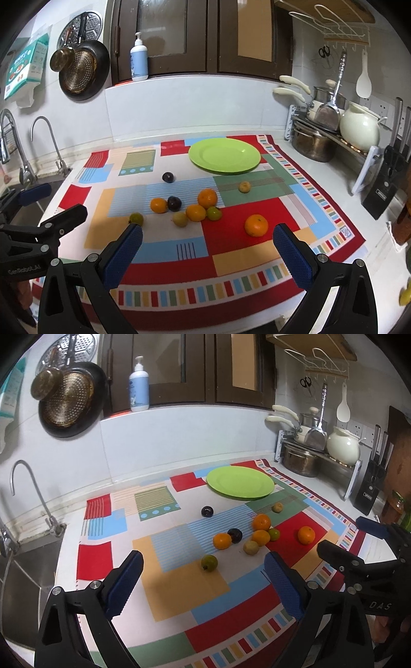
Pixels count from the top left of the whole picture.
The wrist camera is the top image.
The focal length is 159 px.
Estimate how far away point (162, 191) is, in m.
0.359
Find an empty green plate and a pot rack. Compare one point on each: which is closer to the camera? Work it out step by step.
Empty green plate: at (224, 155), depth: about 48.9 cm
Pot rack: at (336, 137), depth: about 37.1 cm
Comparison: 37.1 < 48.9
Closer: pot rack
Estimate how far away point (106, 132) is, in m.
0.488
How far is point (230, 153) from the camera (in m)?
0.499
